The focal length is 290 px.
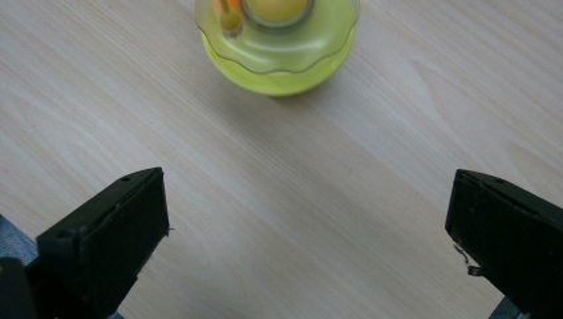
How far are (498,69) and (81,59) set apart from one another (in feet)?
0.952

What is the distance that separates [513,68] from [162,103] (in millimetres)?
244

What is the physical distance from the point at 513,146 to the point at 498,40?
0.245 feet

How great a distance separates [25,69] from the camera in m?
0.200

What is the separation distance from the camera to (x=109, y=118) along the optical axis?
19.7 cm

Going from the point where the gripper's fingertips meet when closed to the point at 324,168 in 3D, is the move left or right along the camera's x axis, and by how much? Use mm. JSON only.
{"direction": "right", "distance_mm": 21}

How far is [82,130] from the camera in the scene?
197 mm

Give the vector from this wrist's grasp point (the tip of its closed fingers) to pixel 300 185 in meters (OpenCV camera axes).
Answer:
(0.004, 0.011, 0.082)

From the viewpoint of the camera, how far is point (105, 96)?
7.81 inches

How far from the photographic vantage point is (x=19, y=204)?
0.641 ft

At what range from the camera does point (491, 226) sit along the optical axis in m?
0.073

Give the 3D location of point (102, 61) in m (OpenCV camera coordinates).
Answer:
(-0.124, -0.068, 0.200)

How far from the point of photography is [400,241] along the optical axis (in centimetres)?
19.2

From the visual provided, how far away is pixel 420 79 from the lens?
19.8 cm

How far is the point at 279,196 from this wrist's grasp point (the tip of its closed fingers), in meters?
0.084

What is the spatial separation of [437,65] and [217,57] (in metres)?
0.150

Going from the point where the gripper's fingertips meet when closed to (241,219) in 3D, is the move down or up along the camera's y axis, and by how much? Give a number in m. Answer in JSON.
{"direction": "down", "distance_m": 0.034}

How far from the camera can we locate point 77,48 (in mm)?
200

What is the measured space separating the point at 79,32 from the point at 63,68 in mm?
28

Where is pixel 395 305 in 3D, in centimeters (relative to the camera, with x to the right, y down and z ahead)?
(7.6, 9.7, 19.0)

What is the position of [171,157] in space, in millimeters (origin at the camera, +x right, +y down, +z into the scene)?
(-74, -1, 196)

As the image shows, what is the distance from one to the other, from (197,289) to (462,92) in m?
0.224
